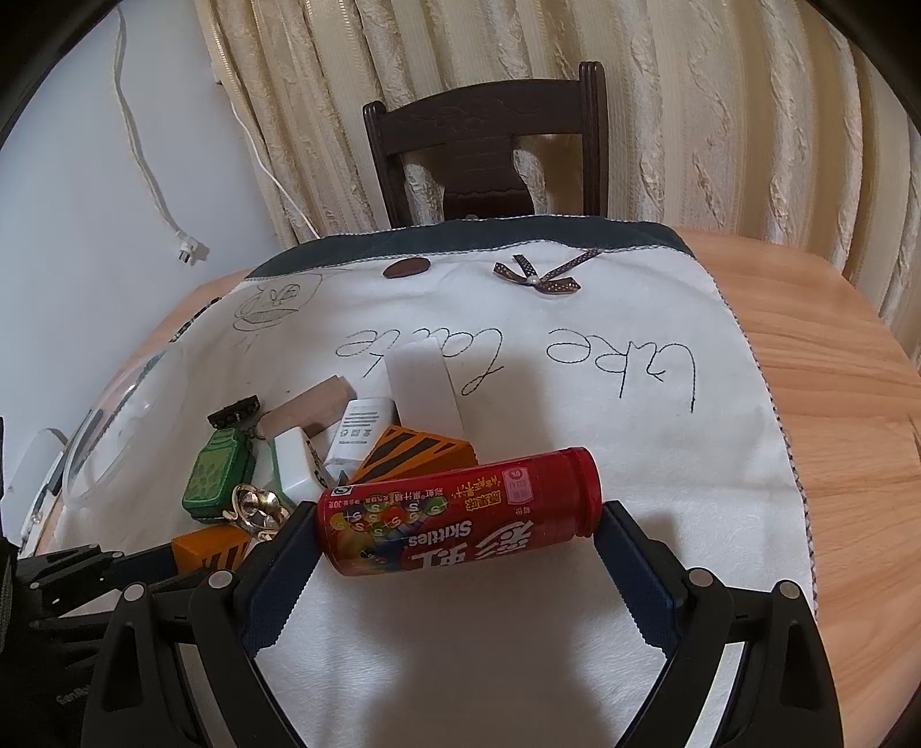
A grasp on the red candy tube requires a jaw opening of about three centimetres.
In camera coordinates, the orange box seen at (219, 546) has a depth of fourteen centimetres.
The red candy tube seen at (478, 512) lies at a distance from the white cloth seen at (516, 650) of about six centimetres.
The distance between the lens and the white cloth is ten centimetres.
